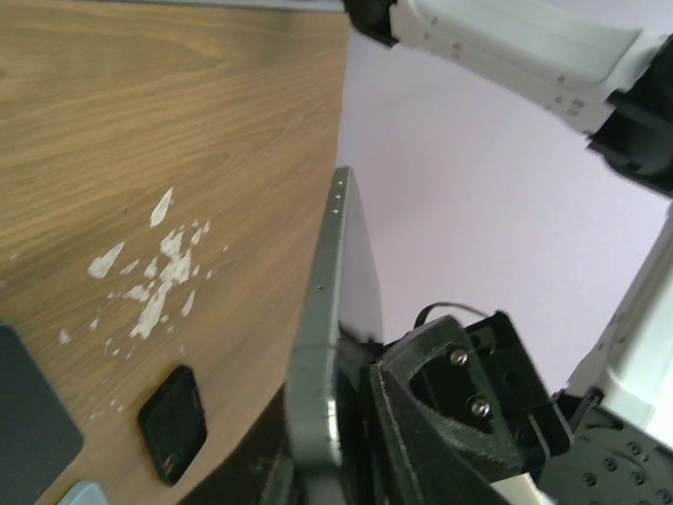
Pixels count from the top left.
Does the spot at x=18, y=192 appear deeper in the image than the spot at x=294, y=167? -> Nope
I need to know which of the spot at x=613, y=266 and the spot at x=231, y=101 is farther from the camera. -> The spot at x=613, y=266
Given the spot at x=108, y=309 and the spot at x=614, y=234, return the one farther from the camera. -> The spot at x=614, y=234
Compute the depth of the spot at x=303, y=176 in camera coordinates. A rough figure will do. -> 63 centimetres
